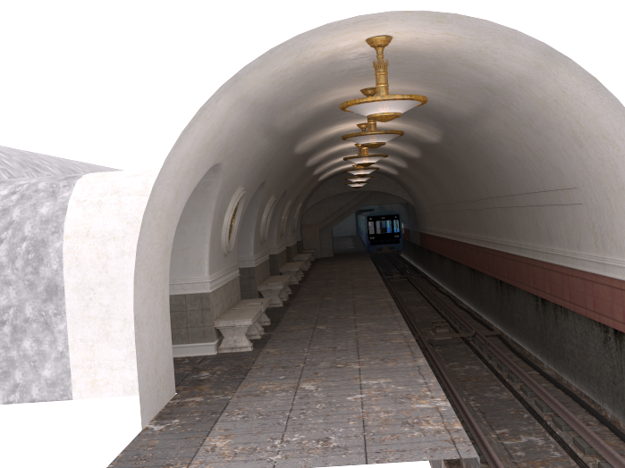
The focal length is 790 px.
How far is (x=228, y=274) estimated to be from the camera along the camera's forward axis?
1432 cm

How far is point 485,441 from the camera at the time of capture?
372 inches

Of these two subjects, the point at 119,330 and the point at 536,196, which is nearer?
the point at 119,330

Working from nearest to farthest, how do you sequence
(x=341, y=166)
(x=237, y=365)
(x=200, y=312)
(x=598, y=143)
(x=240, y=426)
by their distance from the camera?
(x=240, y=426), (x=598, y=143), (x=237, y=365), (x=200, y=312), (x=341, y=166)

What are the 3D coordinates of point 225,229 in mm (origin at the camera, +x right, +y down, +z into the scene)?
(-1463, -84, 13412)

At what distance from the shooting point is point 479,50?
29.6ft

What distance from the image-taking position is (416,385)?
30.0 feet

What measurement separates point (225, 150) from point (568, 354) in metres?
6.64

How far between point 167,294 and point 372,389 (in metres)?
2.69

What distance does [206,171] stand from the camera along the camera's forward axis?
448 inches

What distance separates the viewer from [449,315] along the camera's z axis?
71.4ft

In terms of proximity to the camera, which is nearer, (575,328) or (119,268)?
(119,268)

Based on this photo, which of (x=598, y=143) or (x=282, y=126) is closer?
(x=598, y=143)

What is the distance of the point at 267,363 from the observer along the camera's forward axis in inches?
442

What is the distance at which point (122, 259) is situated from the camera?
9721 mm

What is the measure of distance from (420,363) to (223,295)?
4347 mm

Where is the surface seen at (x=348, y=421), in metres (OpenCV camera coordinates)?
(0.35, 1.84, 7.80)

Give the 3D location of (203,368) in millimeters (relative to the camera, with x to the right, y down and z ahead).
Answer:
(-1543, 1903, 11252)

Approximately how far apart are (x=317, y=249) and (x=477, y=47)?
29.7 metres

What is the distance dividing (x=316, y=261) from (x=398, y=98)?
2775 centimetres

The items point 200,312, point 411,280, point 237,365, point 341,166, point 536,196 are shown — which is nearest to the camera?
point 237,365

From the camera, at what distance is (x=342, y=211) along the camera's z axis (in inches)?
1513

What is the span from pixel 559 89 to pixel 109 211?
5.58m
